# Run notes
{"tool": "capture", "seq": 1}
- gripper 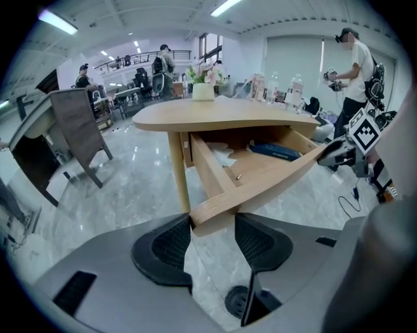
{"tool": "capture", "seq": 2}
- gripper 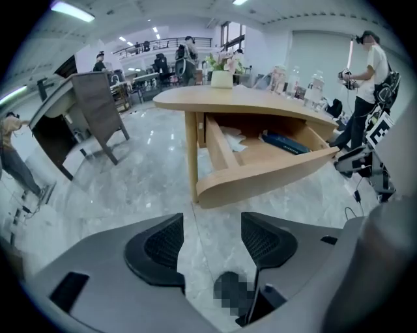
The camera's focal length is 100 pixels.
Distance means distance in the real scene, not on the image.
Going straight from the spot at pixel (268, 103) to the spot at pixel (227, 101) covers 12.1 cm.
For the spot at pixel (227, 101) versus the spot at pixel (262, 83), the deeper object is the spot at pixel (262, 83).
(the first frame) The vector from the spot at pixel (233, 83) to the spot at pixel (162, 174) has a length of 427.2 cm.
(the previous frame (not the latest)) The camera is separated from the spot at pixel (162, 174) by 66.9 cm.
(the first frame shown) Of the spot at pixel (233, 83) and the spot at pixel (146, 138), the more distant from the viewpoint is the spot at pixel (233, 83).
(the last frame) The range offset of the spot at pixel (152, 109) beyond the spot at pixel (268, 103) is 141.5 cm.
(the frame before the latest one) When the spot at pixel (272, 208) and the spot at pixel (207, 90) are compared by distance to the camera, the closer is the spot at pixel (207, 90).
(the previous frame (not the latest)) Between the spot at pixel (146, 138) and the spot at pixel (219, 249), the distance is 134.6 cm.
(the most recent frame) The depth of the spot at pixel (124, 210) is 42.7 cm.
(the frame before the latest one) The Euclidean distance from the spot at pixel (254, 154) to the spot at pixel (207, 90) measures 32.6 cm.
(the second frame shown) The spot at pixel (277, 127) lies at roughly 32.1 cm from the camera.
